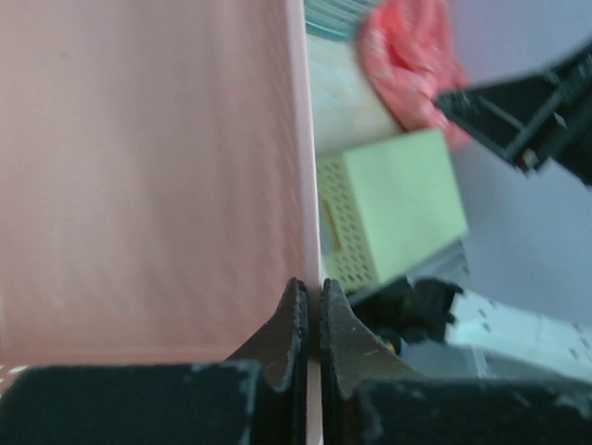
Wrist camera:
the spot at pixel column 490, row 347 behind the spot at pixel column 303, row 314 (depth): 0.414 m
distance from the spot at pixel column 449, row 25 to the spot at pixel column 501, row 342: 0.582 m
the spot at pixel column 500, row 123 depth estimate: 0.315 m
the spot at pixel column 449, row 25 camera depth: 0.782 m
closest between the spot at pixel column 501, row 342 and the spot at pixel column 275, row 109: the spot at pixel column 275, row 109
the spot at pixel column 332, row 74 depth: 0.698 m
